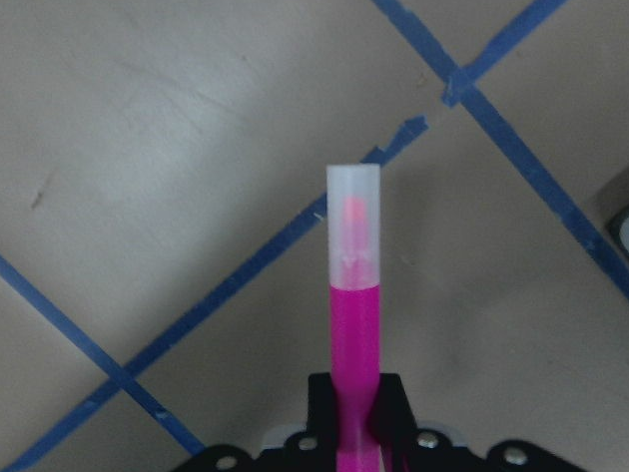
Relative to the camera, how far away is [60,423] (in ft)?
0.879

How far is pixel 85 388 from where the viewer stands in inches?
10.28

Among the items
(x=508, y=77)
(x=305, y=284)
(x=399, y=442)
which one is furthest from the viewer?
(x=305, y=284)

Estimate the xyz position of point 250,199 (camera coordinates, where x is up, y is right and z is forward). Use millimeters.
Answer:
(18, -32, 228)

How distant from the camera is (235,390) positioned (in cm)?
25.5

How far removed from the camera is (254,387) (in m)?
0.254

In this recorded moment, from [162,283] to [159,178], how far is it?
5.5cm

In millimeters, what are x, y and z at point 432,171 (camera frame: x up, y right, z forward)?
(31, 56, 218)

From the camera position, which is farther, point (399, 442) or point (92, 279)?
point (92, 279)

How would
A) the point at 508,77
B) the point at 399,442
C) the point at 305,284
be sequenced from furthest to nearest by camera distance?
the point at 305,284 → the point at 508,77 → the point at 399,442

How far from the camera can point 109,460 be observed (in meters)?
0.272

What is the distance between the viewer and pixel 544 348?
0.777ft

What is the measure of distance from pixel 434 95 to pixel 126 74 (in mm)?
144

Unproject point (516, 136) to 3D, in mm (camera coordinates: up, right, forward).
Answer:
(46, 93, 211)

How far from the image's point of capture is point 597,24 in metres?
0.198

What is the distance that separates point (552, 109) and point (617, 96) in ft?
0.094

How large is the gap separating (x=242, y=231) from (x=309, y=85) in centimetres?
7.8

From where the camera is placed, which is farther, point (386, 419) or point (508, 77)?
point (508, 77)

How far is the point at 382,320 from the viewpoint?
0.238m

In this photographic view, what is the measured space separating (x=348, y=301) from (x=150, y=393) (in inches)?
6.64

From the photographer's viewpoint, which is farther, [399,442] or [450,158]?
[450,158]

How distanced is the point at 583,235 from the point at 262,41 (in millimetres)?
177

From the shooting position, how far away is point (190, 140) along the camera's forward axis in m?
0.224
